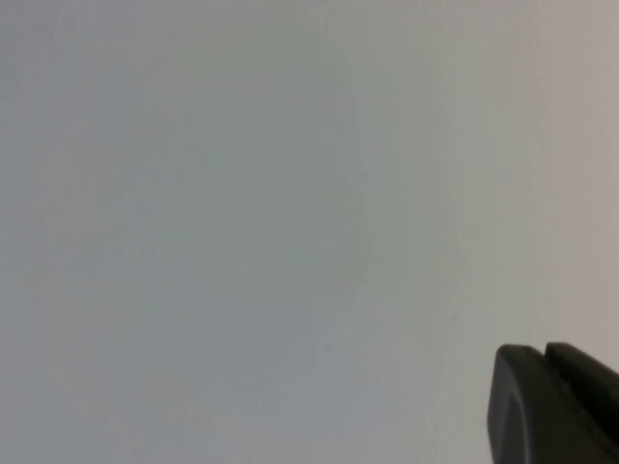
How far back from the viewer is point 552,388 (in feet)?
0.299

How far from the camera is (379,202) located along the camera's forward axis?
1.482 feet

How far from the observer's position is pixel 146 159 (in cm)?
45.0

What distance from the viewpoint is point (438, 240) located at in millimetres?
453

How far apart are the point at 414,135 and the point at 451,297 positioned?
128 millimetres

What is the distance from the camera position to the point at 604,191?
45.3 centimetres

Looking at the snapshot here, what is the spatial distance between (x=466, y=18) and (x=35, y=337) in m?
0.410

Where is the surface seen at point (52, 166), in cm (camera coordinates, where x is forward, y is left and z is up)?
(45.1, 19.3, 5.6)

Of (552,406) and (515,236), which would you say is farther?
(515,236)

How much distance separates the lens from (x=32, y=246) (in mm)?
454

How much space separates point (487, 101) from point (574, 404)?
396 millimetres

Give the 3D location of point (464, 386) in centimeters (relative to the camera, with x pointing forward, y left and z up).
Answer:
(45.8, -12.4, -11.4)

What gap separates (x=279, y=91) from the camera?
447mm

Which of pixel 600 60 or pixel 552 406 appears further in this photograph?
pixel 600 60

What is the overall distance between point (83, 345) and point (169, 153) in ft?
0.537

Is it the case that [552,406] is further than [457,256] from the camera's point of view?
No

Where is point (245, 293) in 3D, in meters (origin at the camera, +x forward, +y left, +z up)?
(0.455, 0.047, -0.042)

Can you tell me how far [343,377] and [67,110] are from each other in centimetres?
29.5

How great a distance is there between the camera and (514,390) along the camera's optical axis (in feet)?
0.320

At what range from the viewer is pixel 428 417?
0.459m

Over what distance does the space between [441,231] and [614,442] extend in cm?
37.9
